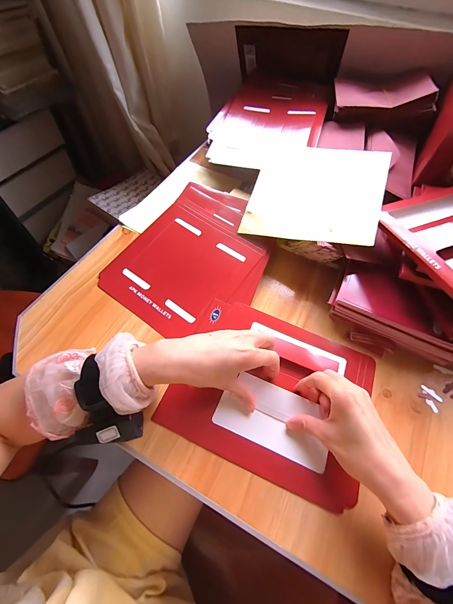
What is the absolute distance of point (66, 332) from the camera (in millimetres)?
408

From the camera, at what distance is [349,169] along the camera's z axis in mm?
490

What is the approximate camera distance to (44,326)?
41.0 centimetres

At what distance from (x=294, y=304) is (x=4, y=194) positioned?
1015 mm

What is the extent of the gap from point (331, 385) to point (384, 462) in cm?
8.3

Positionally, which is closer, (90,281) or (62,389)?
(62,389)

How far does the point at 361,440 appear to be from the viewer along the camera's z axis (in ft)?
0.90

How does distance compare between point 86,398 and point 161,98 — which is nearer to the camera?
point 86,398

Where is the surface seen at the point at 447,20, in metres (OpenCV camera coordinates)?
(0.466, -0.593, 0.575)

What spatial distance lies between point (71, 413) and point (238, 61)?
2.639 ft

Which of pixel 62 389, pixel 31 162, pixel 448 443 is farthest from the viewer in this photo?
pixel 31 162

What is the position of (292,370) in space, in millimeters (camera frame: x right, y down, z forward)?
(96, 98, 394)

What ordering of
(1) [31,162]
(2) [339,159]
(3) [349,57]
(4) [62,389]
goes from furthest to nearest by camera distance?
(1) [31,162] > (3) [349,57] > (2) [339,159] > (4) [62,389]

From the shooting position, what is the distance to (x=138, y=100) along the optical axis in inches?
32.22

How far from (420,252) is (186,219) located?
371 millimetres

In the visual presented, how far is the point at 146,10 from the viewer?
2.183 ft

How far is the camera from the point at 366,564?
28.1 centimetres

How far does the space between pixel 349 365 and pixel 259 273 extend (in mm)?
194

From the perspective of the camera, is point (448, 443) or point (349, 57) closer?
point (448, 443)

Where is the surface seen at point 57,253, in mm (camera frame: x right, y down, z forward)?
(-663, -191, 1070)

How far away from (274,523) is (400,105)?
725mm

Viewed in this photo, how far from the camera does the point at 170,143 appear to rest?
3.107 ft

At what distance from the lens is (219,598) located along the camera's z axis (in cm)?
54.6
